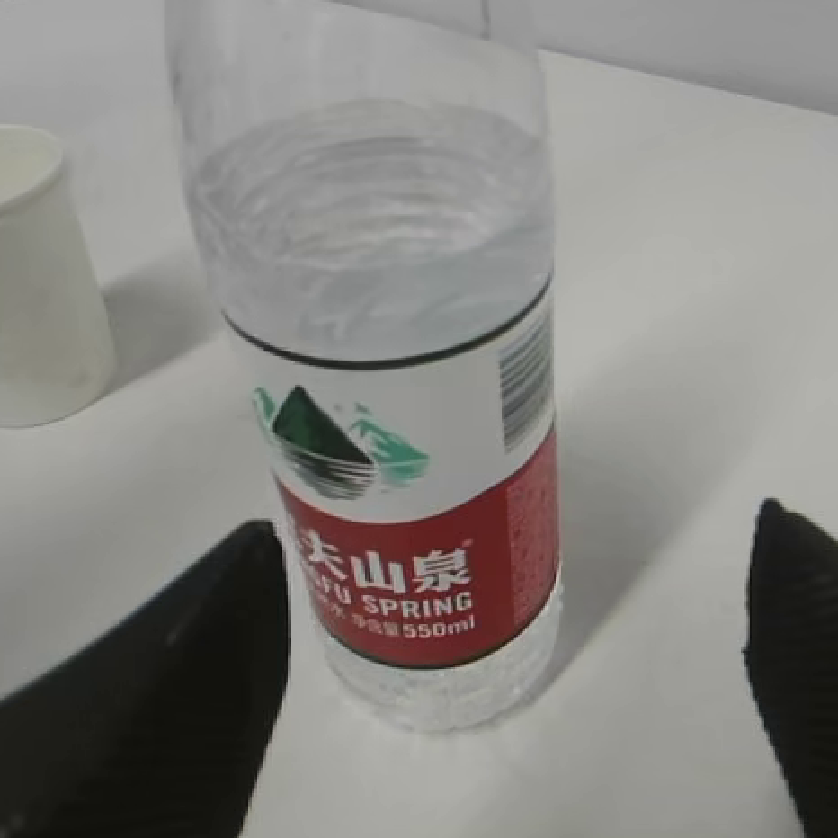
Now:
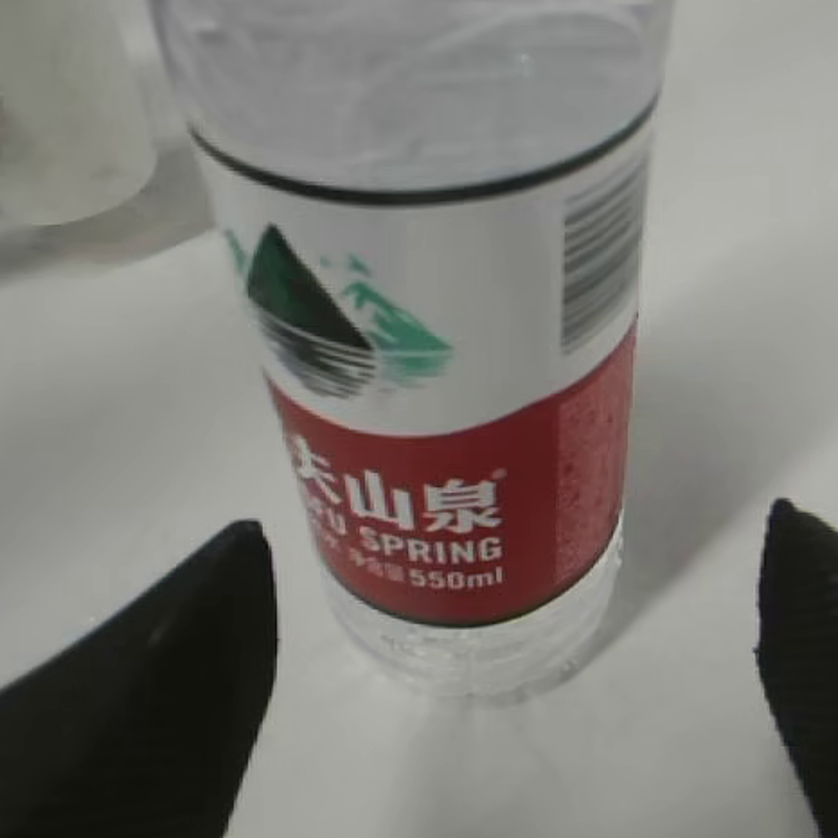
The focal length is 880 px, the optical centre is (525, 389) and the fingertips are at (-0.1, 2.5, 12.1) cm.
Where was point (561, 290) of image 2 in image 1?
[501, 409]
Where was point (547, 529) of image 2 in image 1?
[505, 581]
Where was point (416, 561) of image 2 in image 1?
[408, 618]
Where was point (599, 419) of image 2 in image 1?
[536, 494]
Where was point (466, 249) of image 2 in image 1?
[435, 390]
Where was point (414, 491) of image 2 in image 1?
[405, 563]
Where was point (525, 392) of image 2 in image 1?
[483, 481]
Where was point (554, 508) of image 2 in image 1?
[509, 564]
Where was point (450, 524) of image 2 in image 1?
[433, 585]
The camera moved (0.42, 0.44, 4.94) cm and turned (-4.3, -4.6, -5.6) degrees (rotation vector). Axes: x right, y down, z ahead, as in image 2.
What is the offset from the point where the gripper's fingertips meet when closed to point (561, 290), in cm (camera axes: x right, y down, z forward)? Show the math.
Match in image 1: (501, 409)
Lens distortion: small
Without the rotation = (501, 409) rotated by (4.3, 4.6, 5.6) degrees = (573, 344)
Disparity in y = 344 - 290 = 54 px
Pixels from centre = 344 - 389 = -45 px
Depth = (focal length * move down - pixels from centre * move ahead) / disparity = (880 * 0.44 - (-45) * 4.94) / 54 = (387.2 - (-222.3)) / 54 = 609.5 / 54 = 11.3 cm
Right of the camera = (x - centre x) * depth / focal length = (561 - 525) * 11.3 / 880 = 0.5 cm
Down from the camera = (y - centre y) * depth / focal length = (290 - 389) * 11.3 / 880 = -1.3 cm
From the fingertips = (right, down, depth) - fingertips = (0.5, -1.3, 11.3) - (-0.1, 2.5, 12.1) = (0.6, -3.8, -0.8) cm
Would the fingertips close on that exact spot? no
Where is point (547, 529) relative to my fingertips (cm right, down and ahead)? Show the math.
Match in image 1: (505, 581)
Lens distortion: small
Without the rotation = (505, 581) rotated by (4.3, 4.6, 5.6) degrees = (560, 514)
Disparity in y = 514 - 529 = -15 px
Pixels from centre = 514 - 389 = 125 px
Depth = (focal length * move down - pixels from centre * move ahead) / disparity = (880 * 0.44 - 125 * 4.94) / (-15) = (387.2 - 617.5) / (-15) = -230.3 / (-15) = 15.4 cm
Right of the camera = (x - centre x) * depth / focal length = (547 - 525) * 15.4 / 880 = 0.4 cm
Down from the camera = (y - centre y) * depth / focal length = (529 - 389) * 15.4 / 880 = 2.5 cm
From the fingertips = (right, down, depth) - fingertips = (0.4, 2.5, 15.4) - (-0.1, 2.5, 12.1) = (0.5, 0.0, 3.3) cm
Would the fingertips close on that exact spot? no
